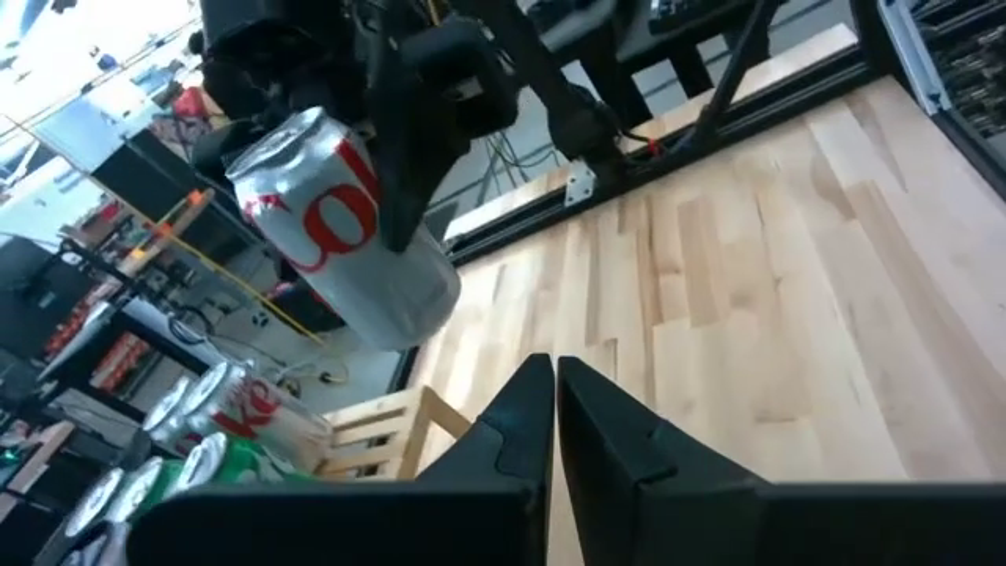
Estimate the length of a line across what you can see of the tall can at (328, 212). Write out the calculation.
True size ~ 12.4 cm
Edge pixels: (269, 134), (425, 339)
Apparent size = sqrt((425 - 269)**2 + (339 - 134)**2) = 258 px
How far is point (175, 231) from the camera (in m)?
3.74
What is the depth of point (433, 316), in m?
0.27
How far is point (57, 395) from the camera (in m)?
2.69
